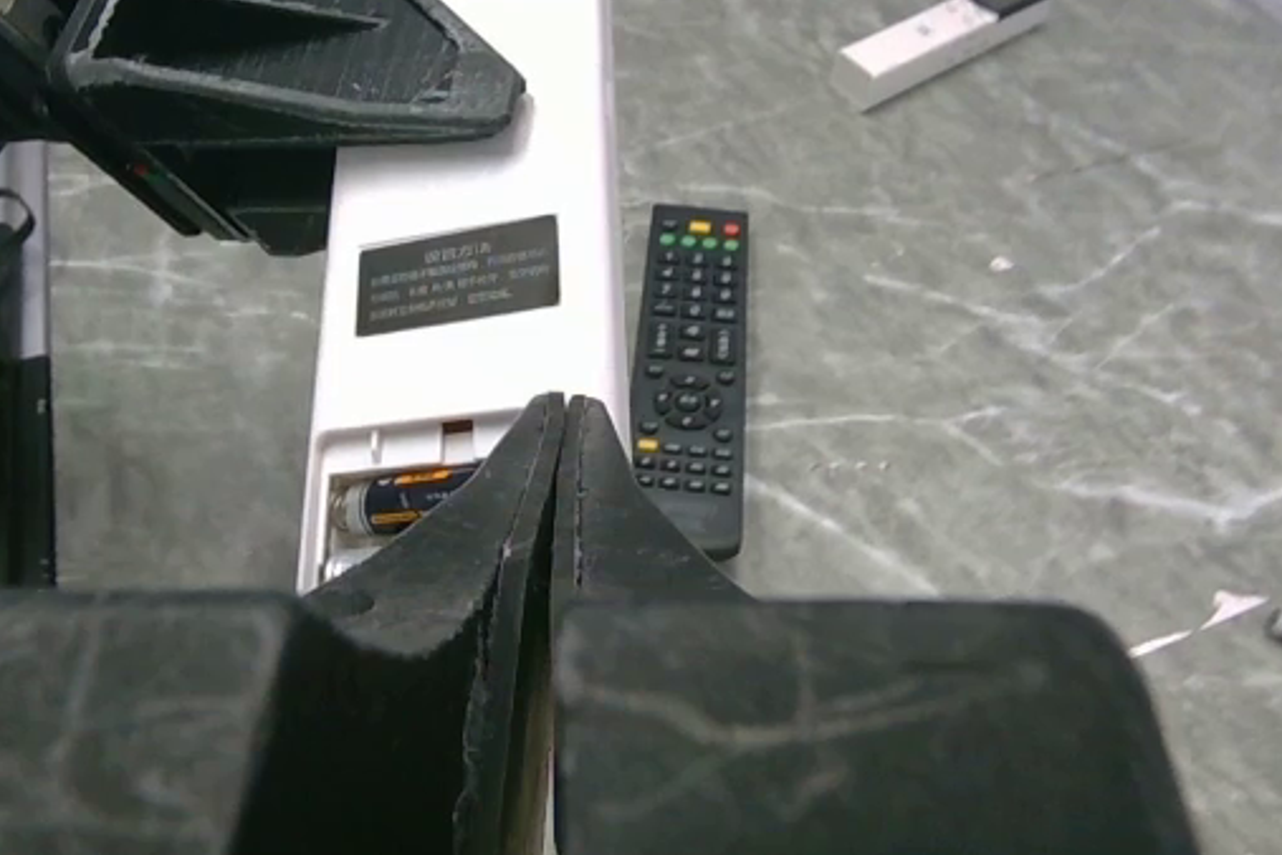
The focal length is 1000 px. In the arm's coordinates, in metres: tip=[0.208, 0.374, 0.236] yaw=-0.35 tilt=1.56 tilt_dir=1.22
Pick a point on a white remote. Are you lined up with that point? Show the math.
White remote: pixel (453, 183)
Going straight down, the gripper lands at: (580, 801)
Offset right in the image ≈ -0.022 m
Offset up in the image ≈ 0.048 m
Image right, in the arm's axes = (cos(yaw), sin(yaw)) = (cos(-0.35), sin(-0.35)) = (0.939, -0.343)
Image up, in the arm's axes = (-sin(yaw), cos(yaw)) = (0.343, 0.939)
Move = offset right * image right + offset up * image up = -0.022 * (0.939, -0.343) + 0.048 * (0.343, 0.939) = (-0.004, 0.053) m
New position = tip + move = (0.208, 0.374) + (-0.004, 0.053) = (0.204, 0.427) m
Length of the move = sqrt((-0.004)^2 + 0.053^2) = 0.053 m
Lined up (within 0.02 m)? 0.053 >= 0.02, so no
